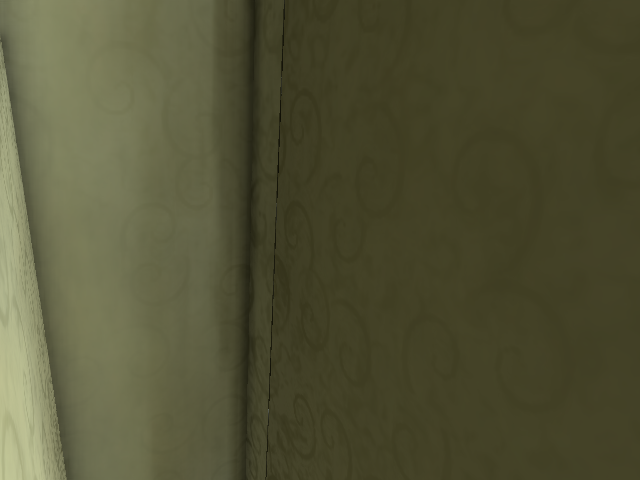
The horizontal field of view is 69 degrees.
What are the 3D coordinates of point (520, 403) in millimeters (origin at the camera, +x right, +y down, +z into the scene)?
(151, 124, 349)

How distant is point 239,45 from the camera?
68.5 cm

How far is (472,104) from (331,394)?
0.41 meters

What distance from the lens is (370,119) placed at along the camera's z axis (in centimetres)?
46.9

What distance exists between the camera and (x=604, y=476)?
0.30m

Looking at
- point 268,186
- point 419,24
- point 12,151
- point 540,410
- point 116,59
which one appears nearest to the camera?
point 540,410

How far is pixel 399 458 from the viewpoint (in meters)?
0.49

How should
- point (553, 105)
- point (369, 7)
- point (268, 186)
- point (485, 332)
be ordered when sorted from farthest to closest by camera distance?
point (268, 186), point (369, 7), point (485, 332), point (553, 105)

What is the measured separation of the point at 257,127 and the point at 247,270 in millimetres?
251

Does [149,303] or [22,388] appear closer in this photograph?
[22,388]

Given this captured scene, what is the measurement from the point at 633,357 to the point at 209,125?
0.61 m

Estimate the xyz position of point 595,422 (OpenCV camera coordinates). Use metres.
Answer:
(0.179, 0.118, 0.300)

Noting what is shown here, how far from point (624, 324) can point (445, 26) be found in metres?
0.26

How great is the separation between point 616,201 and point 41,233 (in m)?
0.67

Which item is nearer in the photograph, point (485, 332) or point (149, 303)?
point (485, 332)

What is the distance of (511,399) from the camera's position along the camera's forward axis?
356mm

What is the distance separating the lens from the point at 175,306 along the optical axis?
0.77 metres

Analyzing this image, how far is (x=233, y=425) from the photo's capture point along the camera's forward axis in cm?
91.6

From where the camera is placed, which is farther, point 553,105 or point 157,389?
point 157,389

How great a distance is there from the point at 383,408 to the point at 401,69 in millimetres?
351

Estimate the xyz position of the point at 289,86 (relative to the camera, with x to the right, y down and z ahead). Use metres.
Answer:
(-0.040, -0.204, 0.613)

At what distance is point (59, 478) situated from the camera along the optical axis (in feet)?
1.91

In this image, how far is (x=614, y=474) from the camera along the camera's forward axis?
0.960 feet
